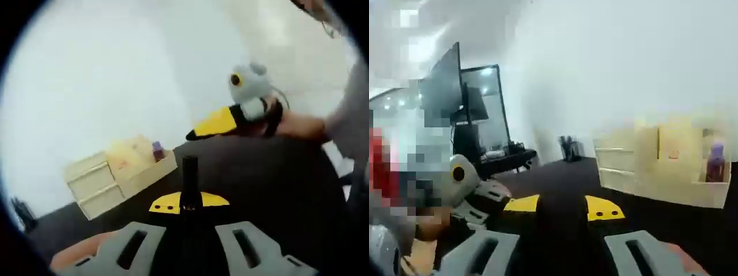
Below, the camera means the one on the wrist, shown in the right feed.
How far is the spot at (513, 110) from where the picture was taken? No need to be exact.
199 centimeters
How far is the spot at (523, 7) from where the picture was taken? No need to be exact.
106 centimeters
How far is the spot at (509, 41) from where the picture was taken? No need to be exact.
164 centimeters
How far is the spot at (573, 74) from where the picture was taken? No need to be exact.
73 centimeters
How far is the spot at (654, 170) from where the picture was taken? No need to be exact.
29 centimeters
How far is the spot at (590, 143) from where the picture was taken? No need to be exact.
76 centimeters
